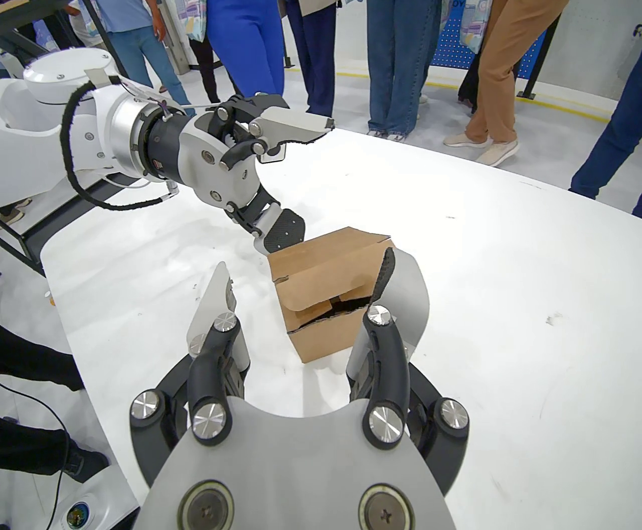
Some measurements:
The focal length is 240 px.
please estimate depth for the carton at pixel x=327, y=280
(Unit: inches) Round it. 7 in
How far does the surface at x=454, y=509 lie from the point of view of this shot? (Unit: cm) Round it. 15 cm
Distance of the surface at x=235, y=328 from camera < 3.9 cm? No
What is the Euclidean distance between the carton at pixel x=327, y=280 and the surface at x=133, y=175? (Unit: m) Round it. 0.20 m
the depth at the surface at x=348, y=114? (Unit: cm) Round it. 200 cm
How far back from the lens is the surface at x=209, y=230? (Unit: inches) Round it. 15 in
